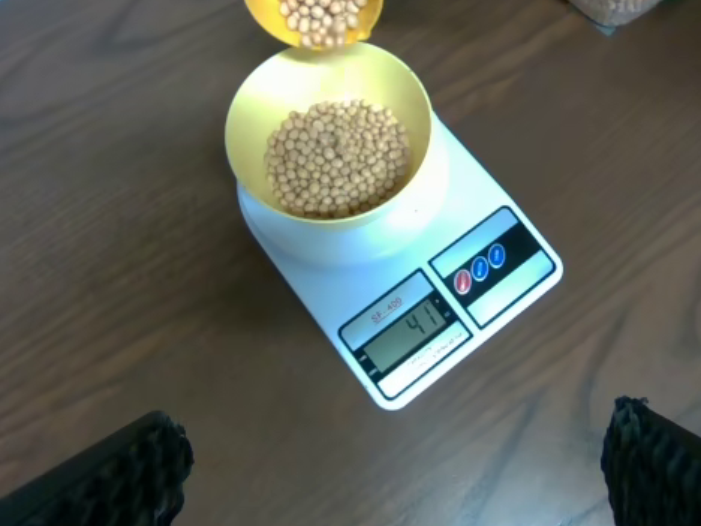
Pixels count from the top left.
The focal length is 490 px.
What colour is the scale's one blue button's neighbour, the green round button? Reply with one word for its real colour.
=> Red
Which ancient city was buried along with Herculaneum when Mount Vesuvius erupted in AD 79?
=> Pompeii was buried along with Herculaneum in that eruption.
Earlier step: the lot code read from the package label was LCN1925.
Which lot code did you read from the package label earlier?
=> Lot code LCN1925
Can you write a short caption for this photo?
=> Round tan beans are weighed on a digital kitchen scale on a dark wooden table.
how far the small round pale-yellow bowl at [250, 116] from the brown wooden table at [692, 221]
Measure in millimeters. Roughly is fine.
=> Roughly 310 millimeters.
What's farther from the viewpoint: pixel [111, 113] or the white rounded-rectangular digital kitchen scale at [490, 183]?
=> Pixel [111, 113], it's more distant.
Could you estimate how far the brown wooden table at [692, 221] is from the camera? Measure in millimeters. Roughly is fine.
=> I'd say 324 millimeters.
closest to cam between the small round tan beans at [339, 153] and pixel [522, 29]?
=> The small round tan beans at [339, 153] is closer.
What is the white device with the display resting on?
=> It is resting on a brown wooden table.
